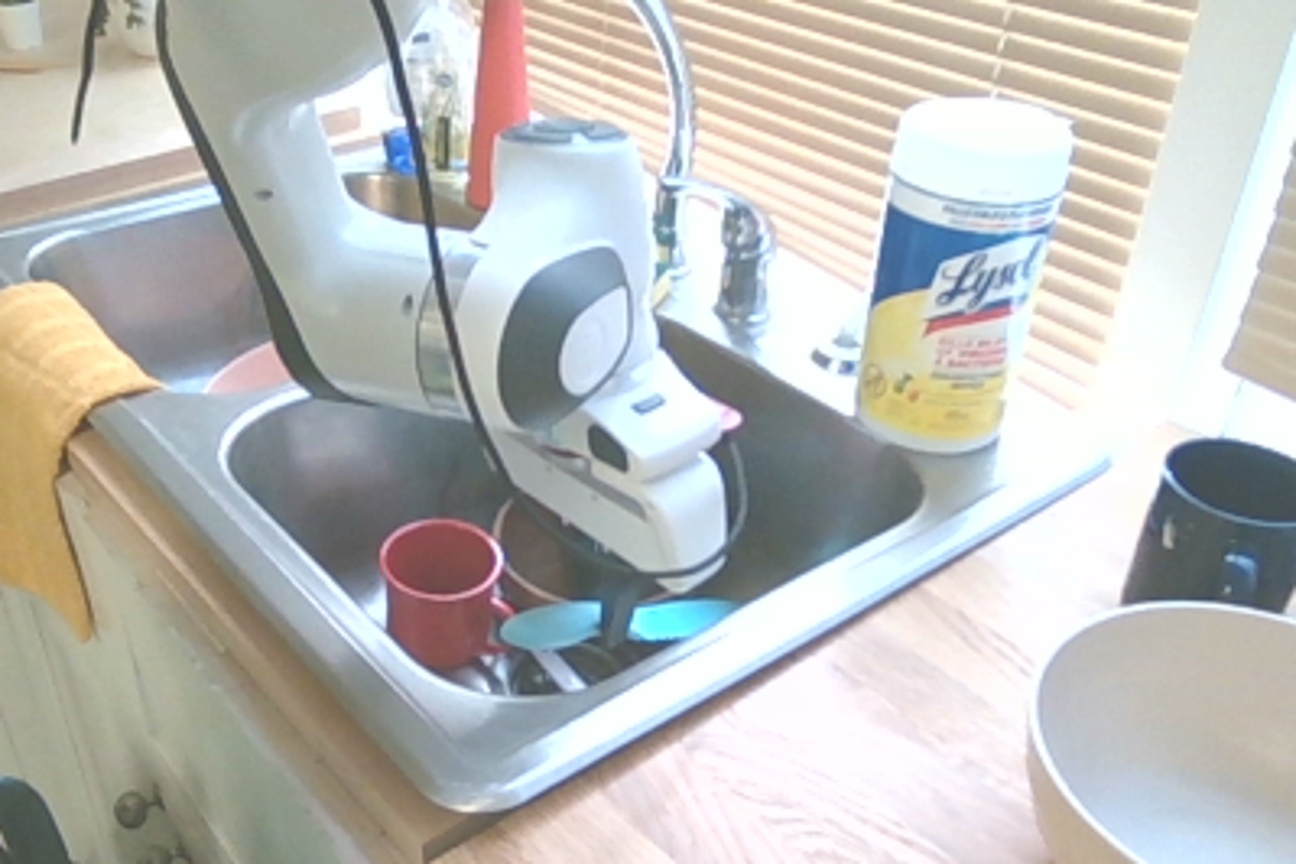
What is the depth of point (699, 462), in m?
0.715
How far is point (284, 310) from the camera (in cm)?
64.7
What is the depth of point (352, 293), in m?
0.632
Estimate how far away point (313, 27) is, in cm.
44.2
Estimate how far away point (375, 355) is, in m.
0.634
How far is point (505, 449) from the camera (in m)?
0.843
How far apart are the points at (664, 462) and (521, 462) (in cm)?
16.1
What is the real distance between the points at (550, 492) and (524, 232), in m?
0.235
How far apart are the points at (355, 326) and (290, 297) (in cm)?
3.7
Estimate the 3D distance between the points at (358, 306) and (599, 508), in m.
0.215
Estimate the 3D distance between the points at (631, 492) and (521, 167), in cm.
20.1
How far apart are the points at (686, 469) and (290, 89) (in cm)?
31.9
